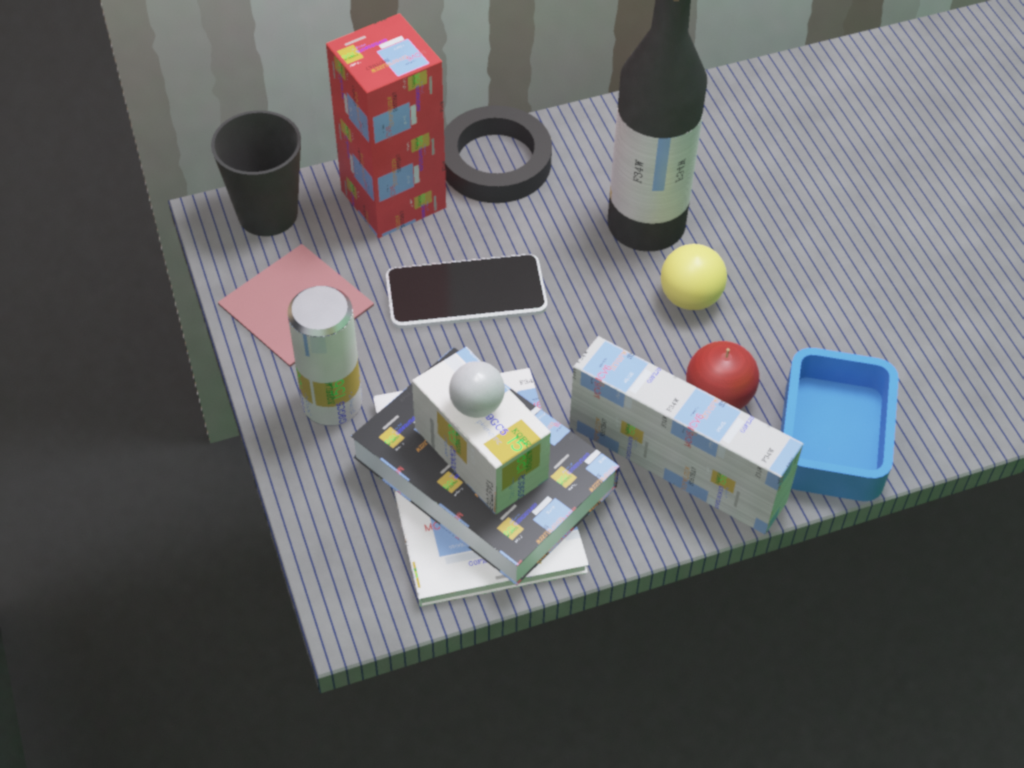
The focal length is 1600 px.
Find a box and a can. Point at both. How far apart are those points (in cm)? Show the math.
Box: at (683, 434), depth ≈ 129.7 cm
Can: at (325, 354), depth ≈ 130.5 cm
Difference in the image plane ≈ 29.9 cm
Depth difference = 130.5 − 129.7 = 0.8 cm
Total distance = √(difference in the image plane² + depth difference²) = √(29.9² + 0.8²) = 29.9 cm
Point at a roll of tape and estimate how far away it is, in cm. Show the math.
Location: (497, 182)
Opposite edges: (445, 154), (551, 154)
Size in pixels = 551 − 445 = 106 px
Actual size ≈ 10.3 cm
Depth = focal length × actual size / size in pixels = 1600 × 10.3 / 106 = 155.5 cm
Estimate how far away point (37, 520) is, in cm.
208.8
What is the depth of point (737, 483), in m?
1.301
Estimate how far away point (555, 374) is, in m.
1.428
